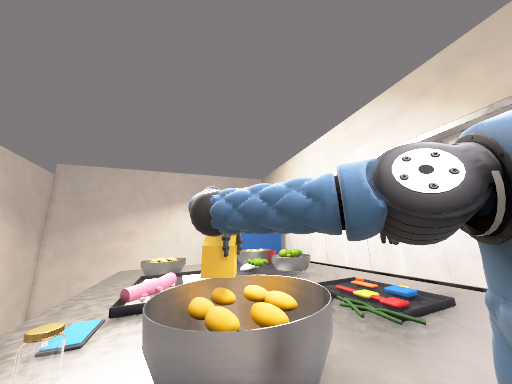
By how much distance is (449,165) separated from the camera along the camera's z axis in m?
0.200

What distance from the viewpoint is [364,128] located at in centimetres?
217.4

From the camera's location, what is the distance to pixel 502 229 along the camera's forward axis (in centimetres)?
19.3

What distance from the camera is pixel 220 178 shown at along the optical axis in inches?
175.61

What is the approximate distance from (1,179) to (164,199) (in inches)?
79.63

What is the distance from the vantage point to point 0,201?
7.783 ft

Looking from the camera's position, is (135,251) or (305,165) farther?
(135,251)

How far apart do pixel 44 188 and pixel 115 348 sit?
385.9 cm

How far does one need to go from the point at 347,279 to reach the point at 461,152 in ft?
4.953

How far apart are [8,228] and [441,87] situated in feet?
16.208

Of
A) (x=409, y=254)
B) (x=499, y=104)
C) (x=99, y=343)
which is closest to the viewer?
(x=99, y=343)

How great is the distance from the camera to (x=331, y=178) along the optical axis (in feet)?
0.841

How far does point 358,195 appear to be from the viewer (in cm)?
22.2

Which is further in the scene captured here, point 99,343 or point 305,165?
point 305,165

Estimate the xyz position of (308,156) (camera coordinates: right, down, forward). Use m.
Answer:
(0.841, -0.568, 3.106)

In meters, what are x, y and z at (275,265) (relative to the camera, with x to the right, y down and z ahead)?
(0.214, 0.808, 2.134)

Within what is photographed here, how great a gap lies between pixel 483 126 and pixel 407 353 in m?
0.718

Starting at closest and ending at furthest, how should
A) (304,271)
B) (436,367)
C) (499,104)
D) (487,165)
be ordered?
(487,165), (436,367), (499,104), (304,271)

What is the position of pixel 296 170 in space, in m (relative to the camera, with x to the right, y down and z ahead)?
(0.711, -0.378, 3.408)

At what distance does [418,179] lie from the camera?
0.204m

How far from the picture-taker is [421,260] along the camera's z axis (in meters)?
1.491

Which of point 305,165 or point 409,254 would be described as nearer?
point 409,254

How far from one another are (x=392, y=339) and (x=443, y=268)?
1097 mm
